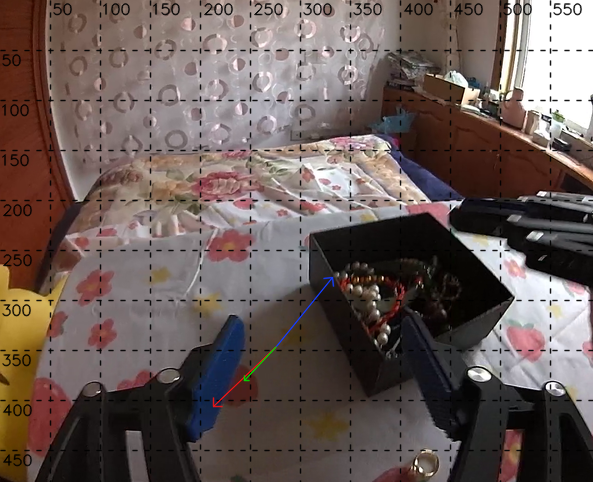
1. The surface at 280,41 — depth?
It's about 1.56 metres away.
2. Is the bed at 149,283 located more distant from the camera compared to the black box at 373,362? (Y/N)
Y
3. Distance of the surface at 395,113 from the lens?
Looks like 1.90 metres.
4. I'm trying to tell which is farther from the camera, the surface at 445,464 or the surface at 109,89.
Looks like the surface at 109,89.
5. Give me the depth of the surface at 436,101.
It's about 1.49 metres away.
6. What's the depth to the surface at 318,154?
It's about 1.24 metres away.
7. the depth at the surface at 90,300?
Depth: 0.24 metres.
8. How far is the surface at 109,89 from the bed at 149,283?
Straight line: 1.88 metres.
